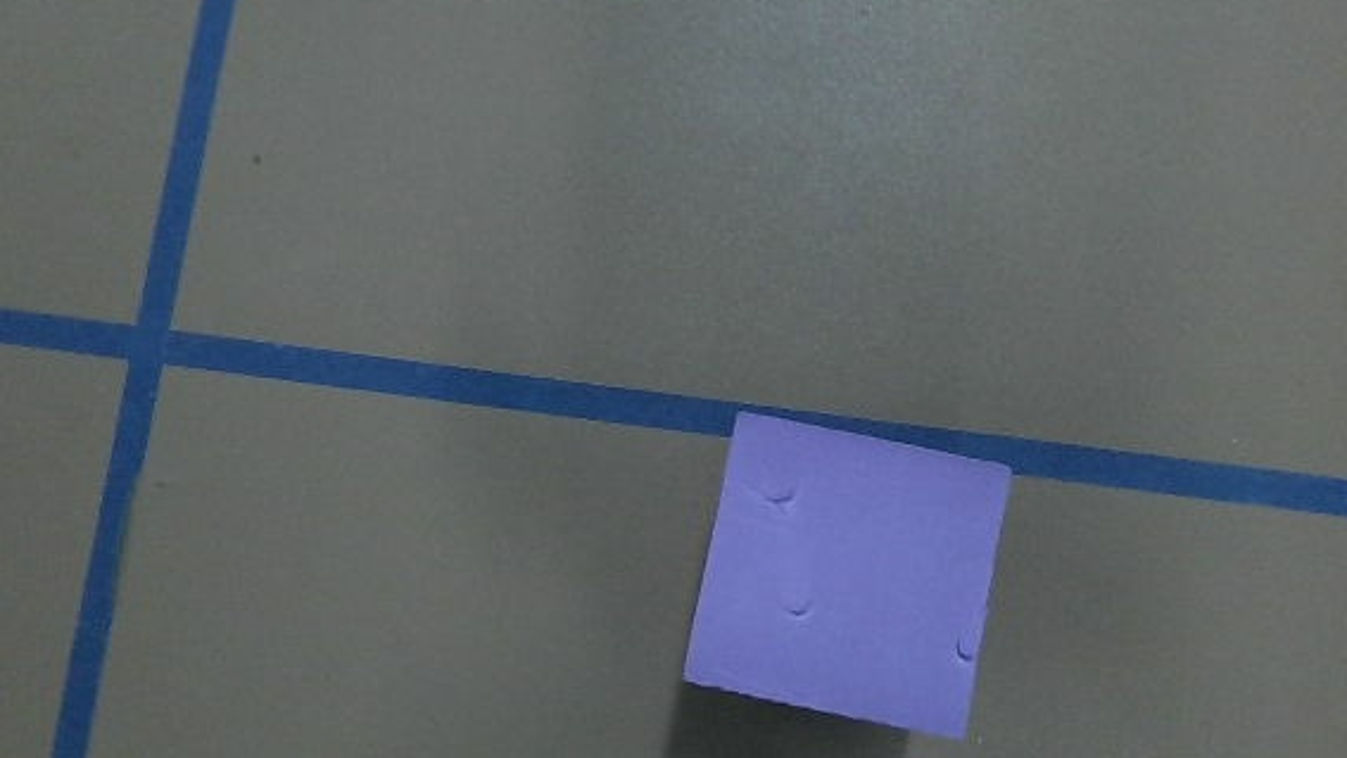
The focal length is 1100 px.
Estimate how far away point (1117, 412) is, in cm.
29.5
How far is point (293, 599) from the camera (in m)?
0.300
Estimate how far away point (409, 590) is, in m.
0.299
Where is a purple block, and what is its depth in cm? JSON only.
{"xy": [854, 552], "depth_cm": 23.6}
